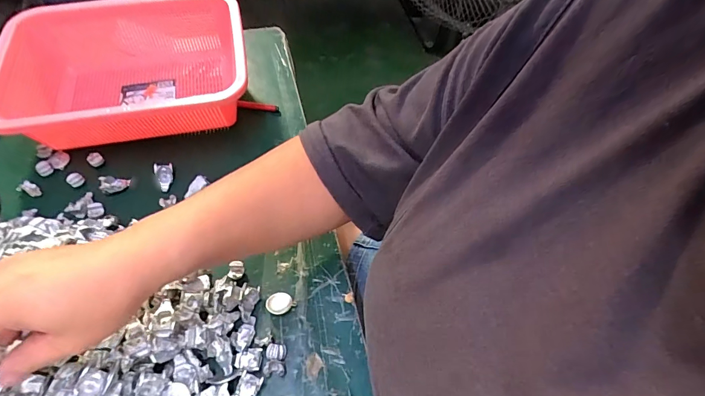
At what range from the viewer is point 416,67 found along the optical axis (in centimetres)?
193.6

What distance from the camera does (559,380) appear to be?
0.157m

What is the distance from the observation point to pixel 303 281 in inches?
14.51

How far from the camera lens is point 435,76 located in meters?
0.273

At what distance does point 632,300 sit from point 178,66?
0.548 metres

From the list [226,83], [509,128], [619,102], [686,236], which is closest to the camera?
[686,236]

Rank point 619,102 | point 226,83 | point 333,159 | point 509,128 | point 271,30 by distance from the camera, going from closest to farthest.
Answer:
1. point 619,102
2. point 509,128
3. point 333,159
4. point 226,83
5. point 271,30

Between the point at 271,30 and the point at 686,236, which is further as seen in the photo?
the point at 271,30

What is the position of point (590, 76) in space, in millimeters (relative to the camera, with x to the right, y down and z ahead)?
(112, -57, 178)

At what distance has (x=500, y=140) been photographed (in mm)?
205

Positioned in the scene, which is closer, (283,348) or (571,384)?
(571,384)

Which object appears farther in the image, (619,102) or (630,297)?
(619,102)

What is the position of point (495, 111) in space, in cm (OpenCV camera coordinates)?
(7.8, -4.7, 20.6)

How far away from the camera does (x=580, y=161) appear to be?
17.4 centimetres

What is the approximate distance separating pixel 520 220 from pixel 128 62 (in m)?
0.521

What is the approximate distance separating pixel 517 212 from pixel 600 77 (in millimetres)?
72

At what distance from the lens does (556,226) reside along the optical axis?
178 mm

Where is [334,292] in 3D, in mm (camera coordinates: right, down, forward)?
(-17, 92, 365)

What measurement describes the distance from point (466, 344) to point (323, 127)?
0.661ft

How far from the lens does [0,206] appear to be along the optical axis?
0.399 m

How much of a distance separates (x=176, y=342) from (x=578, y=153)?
30.3 cm

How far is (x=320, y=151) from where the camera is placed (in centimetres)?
30.3

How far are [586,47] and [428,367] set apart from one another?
0.181 metres
